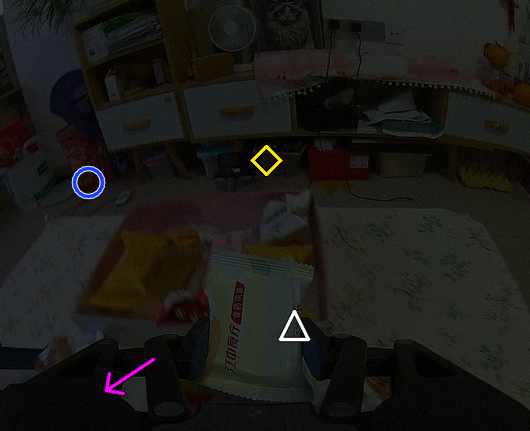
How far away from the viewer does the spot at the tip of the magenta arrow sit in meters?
0.05 m.

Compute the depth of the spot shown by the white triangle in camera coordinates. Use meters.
0.13 m.

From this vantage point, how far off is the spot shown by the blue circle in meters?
1.24 m.

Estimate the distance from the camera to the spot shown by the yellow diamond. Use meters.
1.10 m.

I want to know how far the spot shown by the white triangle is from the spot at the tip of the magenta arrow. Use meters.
0.09 m.

